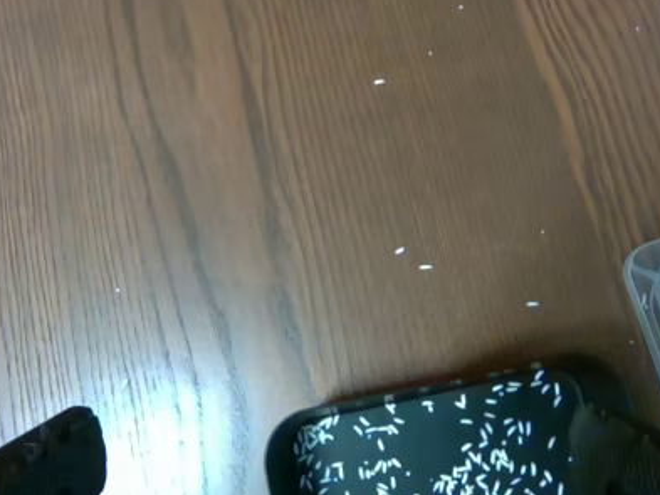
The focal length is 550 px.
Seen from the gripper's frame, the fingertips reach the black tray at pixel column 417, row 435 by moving 5 cm right, 16 cm down and 16 cm forward.
